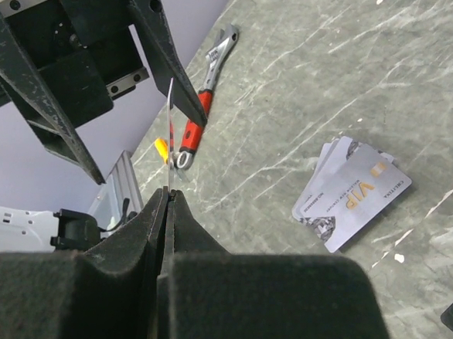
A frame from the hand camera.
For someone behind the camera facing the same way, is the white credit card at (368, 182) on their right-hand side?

Yes.

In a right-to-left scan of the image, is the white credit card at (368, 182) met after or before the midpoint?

Before.

